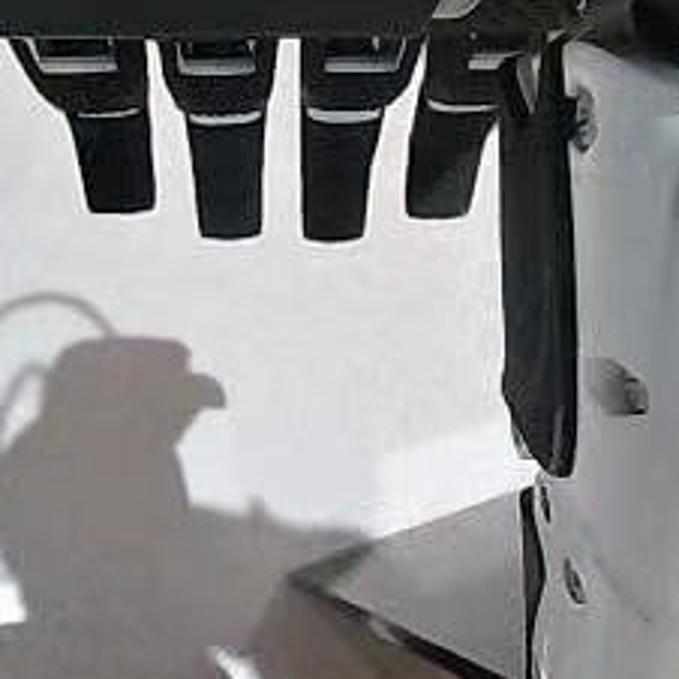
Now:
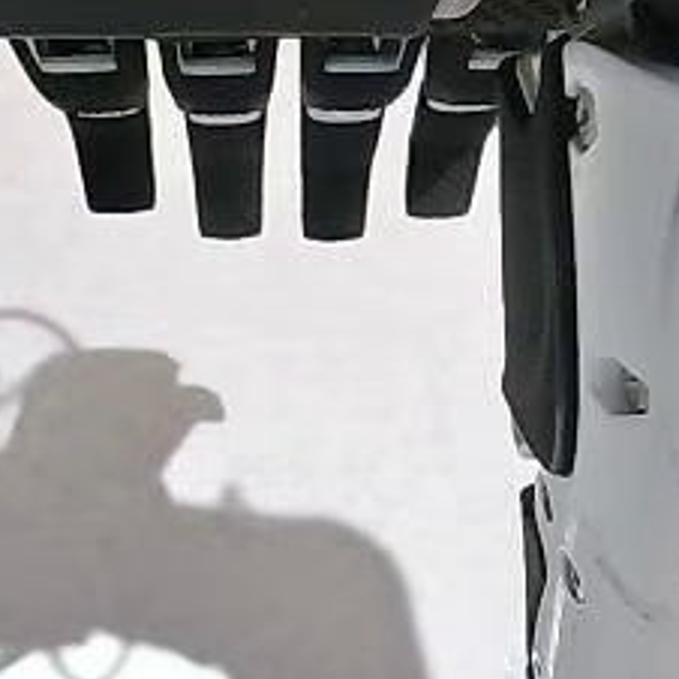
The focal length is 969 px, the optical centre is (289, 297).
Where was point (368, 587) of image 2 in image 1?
[143, 494]
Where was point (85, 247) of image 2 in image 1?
out of view
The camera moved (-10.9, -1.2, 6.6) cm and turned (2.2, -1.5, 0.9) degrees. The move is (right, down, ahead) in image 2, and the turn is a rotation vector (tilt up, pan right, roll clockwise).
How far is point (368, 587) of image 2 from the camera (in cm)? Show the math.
Same point in image 1: (143, 494)
Lens distortion: small
Without the rotation = (143, 494) rotated by (-2.2, 1.5, -0.9) degrees = (171, 534)
Shift in x = 171 − 368 = -197 px
Pixels from centre = 171 − 289 = -118 px
Depth = (focal length × move right − pixels from centre × move ahead) ÷ shift = (969 × (-10.9) − (-118) × 6.6) ÷ (-197) = (-10562.1 − (-778.8)) ÷ (-197) = -9783.3 ÷ (-197) = 49.7 cm
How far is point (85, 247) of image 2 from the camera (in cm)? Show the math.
Same point in image 1: out of view, so can't triangulate
Estimated depth ≈ 53.4 cm
